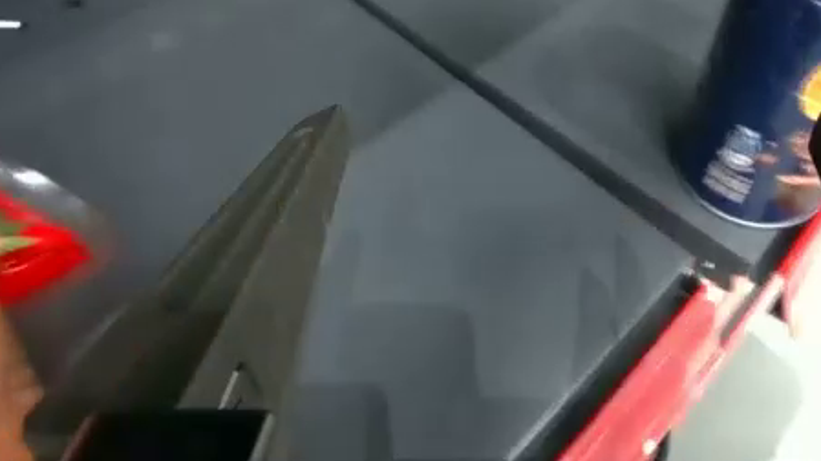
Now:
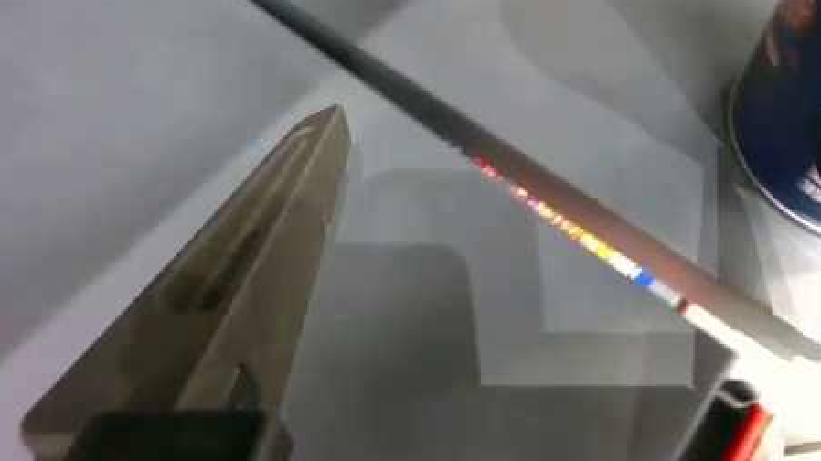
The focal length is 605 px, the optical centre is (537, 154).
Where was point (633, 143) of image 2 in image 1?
[614, 154]
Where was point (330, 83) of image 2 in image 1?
[442, 98]
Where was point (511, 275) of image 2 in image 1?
[534, 211]
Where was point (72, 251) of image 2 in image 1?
hidden
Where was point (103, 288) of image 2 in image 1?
hidden
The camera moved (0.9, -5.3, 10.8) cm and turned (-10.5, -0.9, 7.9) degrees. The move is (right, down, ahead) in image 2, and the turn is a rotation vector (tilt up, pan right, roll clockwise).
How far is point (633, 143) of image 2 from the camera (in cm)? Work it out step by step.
In image 1: (614, 154)
Lens distortion: small
Corrected for the turn = (614, 154) rotated by (10.5, 0.9, -7.9) degrees = (617, 31)
Disparity in y = 31 − 143 = -112 px
Pixels from centre = 31 − 154 = -123 px
Depth = (focal length × move down − pixels from centre × move ahead) / disparity = (605 × (-5.3) − (-123) × 10.8) / (-112) = (-3206.5 − (-1328.4)) / (-112) = -1878.1 / (-112) = 16.8 cm
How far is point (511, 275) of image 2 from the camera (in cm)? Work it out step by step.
In image 1: (534, 211)
Lens distortion: small
Corrected for the turn = (534, 211) rotated by (10.5, 0.9, -7.9) degrees = (544, 99)
Disparity in y = 99 − 275 = -176 px
Pixels from centre = 99 − 154 = -55 px
Depth = (focal length × move down − pixels from centre × move ahead) / disparity = (605 × (-5.3) − (-55) × 10.8) / (-176) = (-3206.5 − (-594)) / (-176) = -2612.5 / (-176) = 14.8 cm
